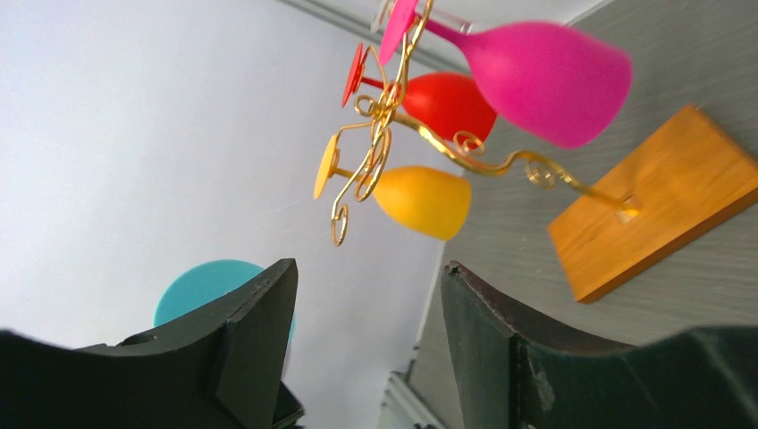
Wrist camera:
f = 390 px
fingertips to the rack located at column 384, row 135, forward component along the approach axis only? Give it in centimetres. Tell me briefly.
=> Approx. 18.7 cm.
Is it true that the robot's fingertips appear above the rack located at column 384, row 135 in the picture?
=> No.
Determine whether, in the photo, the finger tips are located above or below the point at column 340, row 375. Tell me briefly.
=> In the photo, the finger tips are above the point at column 340, row 375.
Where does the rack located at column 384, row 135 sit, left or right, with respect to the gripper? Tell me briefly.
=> Right, I think.
